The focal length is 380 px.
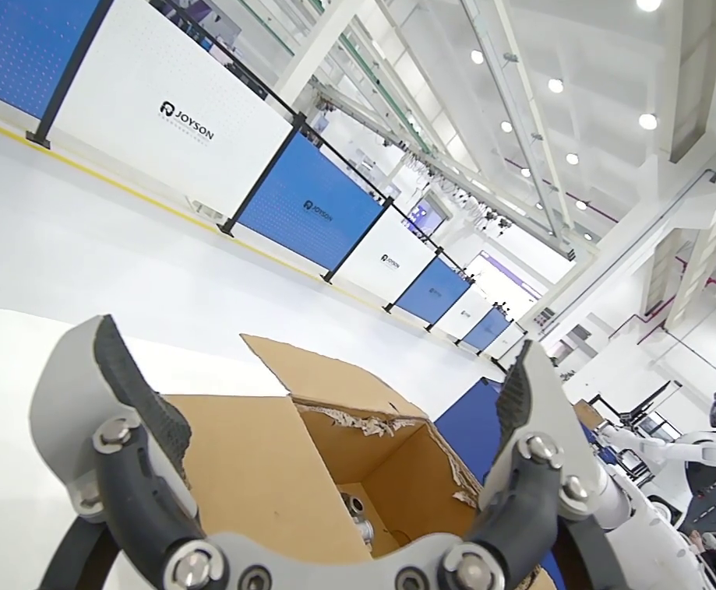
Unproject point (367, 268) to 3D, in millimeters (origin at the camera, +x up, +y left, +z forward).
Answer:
(318, -111, 4572)

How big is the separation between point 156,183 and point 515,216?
315.46 inches

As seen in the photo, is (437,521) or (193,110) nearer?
(437,521)

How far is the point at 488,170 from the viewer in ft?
32.65

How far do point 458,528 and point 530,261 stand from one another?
9.48 meters

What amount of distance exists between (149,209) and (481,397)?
7.802 ft

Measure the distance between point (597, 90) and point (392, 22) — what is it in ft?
12.82

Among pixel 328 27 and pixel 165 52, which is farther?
pixel 328 27

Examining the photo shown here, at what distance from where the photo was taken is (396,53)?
8023 mm

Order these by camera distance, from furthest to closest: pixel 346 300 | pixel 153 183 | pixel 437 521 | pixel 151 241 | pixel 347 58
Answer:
pixel 347 58 → pixel 346 300 → pixel 153 183 → pixel 151 241 → pixel 437 521

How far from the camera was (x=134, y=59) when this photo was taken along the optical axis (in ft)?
7.19

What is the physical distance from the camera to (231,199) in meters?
3.08

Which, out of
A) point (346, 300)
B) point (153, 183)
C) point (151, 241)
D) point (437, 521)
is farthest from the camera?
point (346, 300)

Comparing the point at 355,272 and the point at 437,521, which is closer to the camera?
the point at 437,521

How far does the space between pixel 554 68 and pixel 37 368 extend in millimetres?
8729

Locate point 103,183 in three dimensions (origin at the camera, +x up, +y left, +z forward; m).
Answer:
(0.725, 1.633, 2.304)

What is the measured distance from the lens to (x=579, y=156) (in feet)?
29.00

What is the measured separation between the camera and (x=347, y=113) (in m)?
9.04

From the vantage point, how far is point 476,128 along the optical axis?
365.87 inches

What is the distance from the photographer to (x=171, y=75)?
2344 millimetres

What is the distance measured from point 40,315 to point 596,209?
11020 millimetres

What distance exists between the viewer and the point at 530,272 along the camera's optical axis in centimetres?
893.2

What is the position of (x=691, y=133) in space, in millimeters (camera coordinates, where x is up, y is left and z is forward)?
(2729, -5607, 6446)
